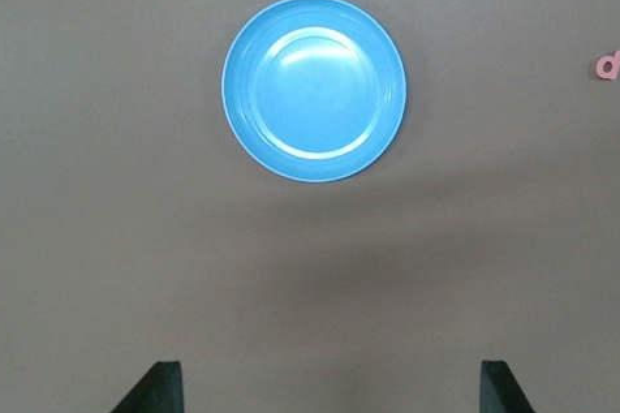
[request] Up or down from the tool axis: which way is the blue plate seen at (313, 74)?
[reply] Up
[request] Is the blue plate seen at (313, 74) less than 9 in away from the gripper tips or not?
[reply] No
